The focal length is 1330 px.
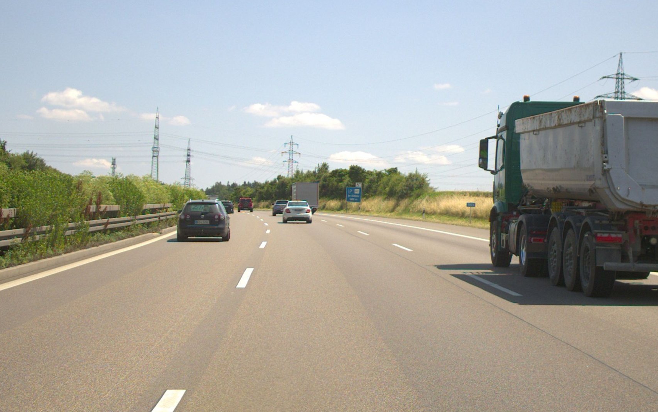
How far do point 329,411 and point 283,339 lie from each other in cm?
475

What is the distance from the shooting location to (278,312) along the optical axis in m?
17.2

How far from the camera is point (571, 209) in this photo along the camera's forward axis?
24.5 meters

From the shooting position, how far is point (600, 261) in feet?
67.9

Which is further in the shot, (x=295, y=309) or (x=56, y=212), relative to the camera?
(x=56, y=212)

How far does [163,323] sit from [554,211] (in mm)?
14540

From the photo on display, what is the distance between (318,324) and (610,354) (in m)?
4.06

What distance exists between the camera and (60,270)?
25.8 m

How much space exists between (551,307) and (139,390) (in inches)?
362

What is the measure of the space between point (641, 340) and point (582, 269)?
25.8 ft

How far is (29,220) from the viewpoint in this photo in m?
28.4

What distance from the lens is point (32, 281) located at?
22.6 metres

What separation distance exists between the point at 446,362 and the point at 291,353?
1.55 m

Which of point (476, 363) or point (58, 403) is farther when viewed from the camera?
point (476, 363)

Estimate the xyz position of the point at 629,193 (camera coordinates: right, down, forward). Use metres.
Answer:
(4.25, -0.17, 18.74)

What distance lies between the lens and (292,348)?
43.4ft

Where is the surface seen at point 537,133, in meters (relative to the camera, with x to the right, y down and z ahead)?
(4.47, -1.53, 28.40)

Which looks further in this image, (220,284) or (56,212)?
(56,212)

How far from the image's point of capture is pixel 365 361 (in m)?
12.3

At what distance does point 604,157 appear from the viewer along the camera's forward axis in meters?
20.6

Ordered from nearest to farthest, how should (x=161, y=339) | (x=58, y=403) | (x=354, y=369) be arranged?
(x=58, y=403) < (x=354, y=369) < (x=161, y=339)

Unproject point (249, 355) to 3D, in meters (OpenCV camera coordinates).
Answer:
(-0.76, 1.41, 12.58)

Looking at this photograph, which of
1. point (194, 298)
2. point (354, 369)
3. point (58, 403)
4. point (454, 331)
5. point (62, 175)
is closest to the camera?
point (58, 403)
